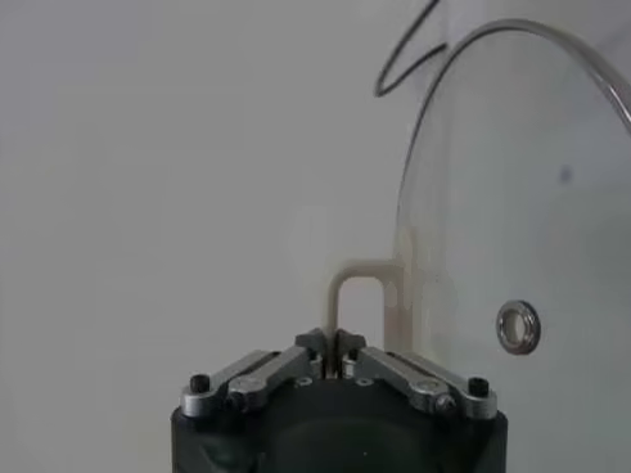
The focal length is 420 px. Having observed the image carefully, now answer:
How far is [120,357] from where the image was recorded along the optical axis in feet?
1.822

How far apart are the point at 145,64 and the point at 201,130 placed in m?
0.110

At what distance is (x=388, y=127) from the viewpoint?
57.3cm

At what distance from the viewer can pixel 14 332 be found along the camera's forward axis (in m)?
0.549

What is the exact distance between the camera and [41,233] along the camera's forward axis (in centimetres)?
54.8

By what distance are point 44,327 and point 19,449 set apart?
0.168 meters

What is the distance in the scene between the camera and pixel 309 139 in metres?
0.566

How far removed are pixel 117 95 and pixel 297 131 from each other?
0.239m

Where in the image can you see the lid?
(559, 193)

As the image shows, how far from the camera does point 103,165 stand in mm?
548

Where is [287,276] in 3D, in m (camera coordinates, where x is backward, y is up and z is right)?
(-0.567, -0.054, -0.038)

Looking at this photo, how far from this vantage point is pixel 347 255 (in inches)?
22.49

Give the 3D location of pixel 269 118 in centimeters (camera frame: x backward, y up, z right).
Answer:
(-55.8, 15.5, -6.1)

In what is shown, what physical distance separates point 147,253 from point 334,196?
0.262 meters

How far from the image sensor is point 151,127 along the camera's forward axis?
1.793ft
